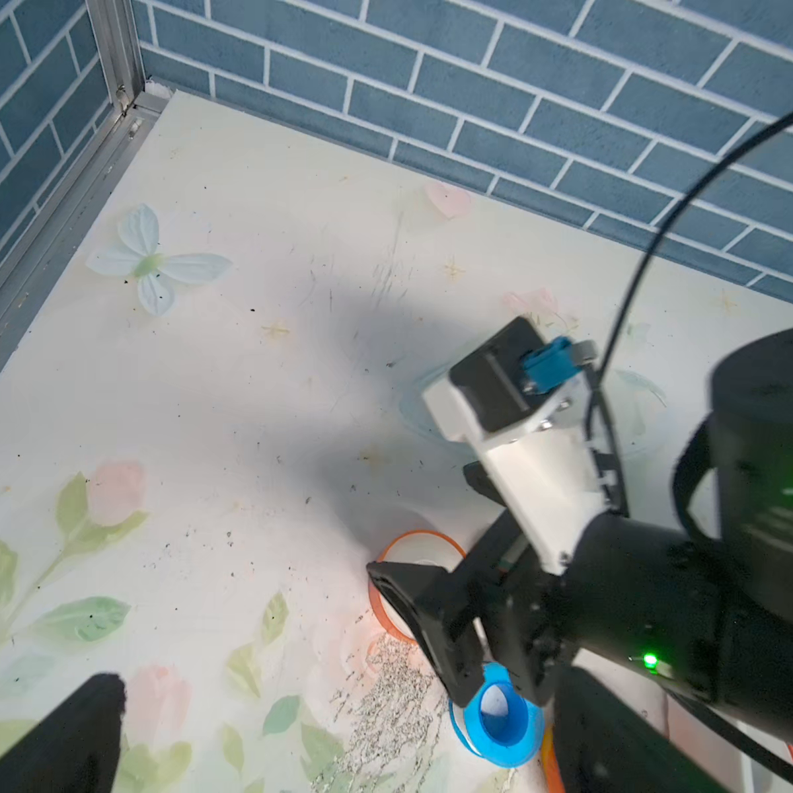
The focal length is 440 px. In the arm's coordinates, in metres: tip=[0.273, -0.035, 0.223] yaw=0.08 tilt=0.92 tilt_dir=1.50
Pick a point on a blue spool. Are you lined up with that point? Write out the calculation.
Blue spool: at (505, 736)
Going straight down, the gripper lands at: (268, 656)
Error right in the image ≈ 0.156 m
Error up in the image ≈ -0.045 m
Image right, in the arm's axes = (cos(yaw), sin(yaw)) = (cos(0.08), sin(0.08)) = (0.997, 0.080)
Image up, in the arm's axes = (-sin(yaw), cos(yaw)) = (-0.080, 0.997)
Move = error right × image right + error up × image up = 0.156 × (0.997, 0.080) + (-0.045) × (-0.080, 0.997) = (0.159, -0.032) m
Goal = tip + move = (0.273, -0.035) + (0.159, -0.032) = (0.432, -0.067) m
Distance to move = √(0.159² + (-0.032)²) = 0.162 m
Lined up (within 0.02 m)? 0.162 ≥ 0.02, so no
